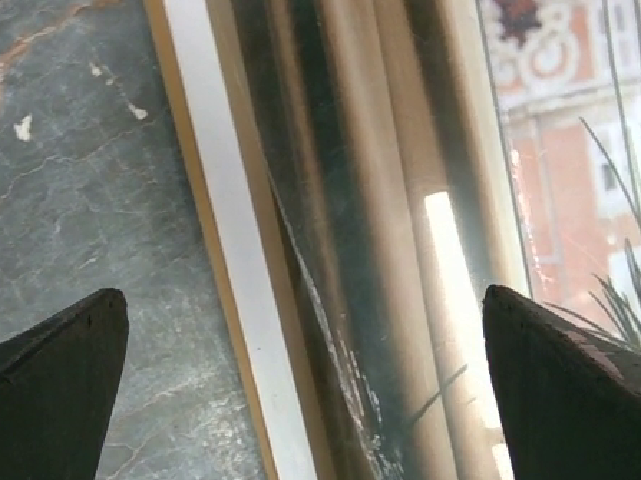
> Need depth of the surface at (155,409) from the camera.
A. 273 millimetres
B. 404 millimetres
A
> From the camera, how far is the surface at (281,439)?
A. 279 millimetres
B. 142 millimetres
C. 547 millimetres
A
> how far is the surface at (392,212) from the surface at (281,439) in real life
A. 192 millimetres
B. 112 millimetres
B
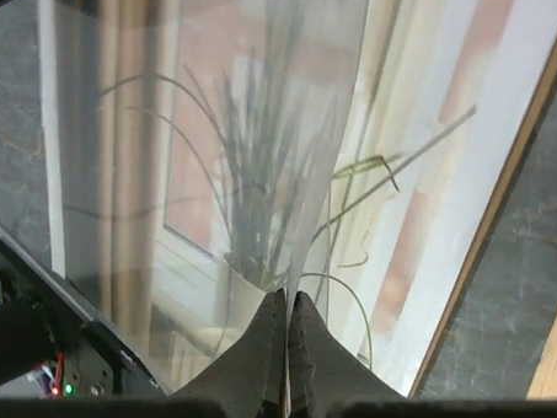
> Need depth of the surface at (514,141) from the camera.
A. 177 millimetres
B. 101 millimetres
A
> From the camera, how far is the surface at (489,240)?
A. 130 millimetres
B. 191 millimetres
B
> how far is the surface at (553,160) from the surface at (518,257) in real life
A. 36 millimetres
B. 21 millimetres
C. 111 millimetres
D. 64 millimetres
A
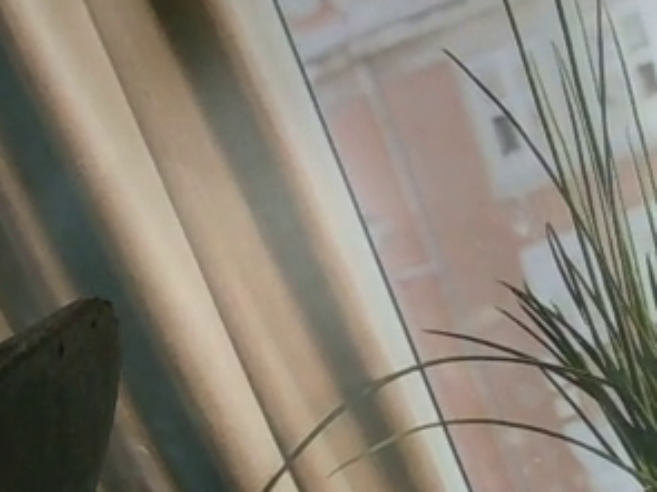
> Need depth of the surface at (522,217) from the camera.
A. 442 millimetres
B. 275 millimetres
B
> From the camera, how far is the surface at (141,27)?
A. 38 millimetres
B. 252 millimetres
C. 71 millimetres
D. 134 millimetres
B
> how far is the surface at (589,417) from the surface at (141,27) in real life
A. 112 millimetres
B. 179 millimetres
B
